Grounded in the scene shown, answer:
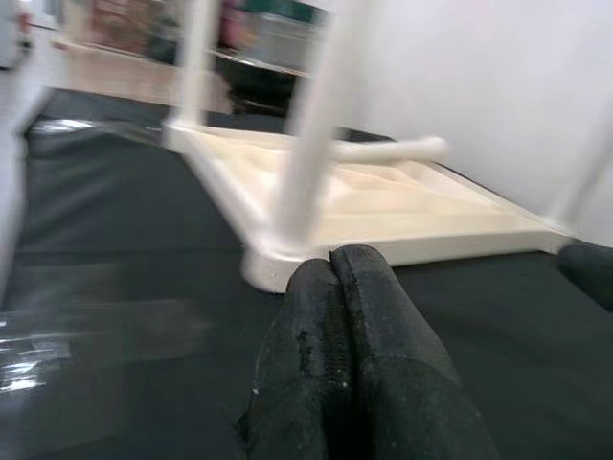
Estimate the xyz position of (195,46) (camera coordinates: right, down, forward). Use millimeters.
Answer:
(-143, -230, 488)

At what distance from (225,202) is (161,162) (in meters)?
0.140

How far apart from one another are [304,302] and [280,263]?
0.240 meters

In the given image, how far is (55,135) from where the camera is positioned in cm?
47.9

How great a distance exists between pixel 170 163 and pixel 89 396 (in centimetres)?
35.6

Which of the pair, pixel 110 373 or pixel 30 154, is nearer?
pixel 110 373

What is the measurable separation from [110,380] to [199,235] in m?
0.167

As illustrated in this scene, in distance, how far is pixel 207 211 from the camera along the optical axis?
1.341 feet

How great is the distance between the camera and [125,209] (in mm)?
370

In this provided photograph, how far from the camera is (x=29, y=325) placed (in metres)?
0.229

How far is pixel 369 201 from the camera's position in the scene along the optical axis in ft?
1.572

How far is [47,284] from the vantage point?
0.851 ft

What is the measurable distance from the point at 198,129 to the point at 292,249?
30.2 cm

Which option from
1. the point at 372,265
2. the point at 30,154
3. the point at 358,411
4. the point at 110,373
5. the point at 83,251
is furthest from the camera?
the point at 30,154

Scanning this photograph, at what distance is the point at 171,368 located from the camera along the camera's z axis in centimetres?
22.7

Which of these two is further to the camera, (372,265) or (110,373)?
(110,373)

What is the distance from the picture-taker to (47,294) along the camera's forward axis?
0.252 meters

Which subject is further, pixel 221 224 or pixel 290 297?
pixel 221 224

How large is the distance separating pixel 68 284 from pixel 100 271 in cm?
2.4

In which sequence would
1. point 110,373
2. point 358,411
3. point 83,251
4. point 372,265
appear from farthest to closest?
point 83,251 > point 110,373 > point 372,265 > point 358,411

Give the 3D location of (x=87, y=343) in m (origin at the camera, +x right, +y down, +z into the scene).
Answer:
(-0.129, 0.066, 0.227)

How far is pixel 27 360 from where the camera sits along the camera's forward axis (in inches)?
8.20

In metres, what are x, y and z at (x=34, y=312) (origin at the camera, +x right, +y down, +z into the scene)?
(-0.167, 0.050, 0.237)
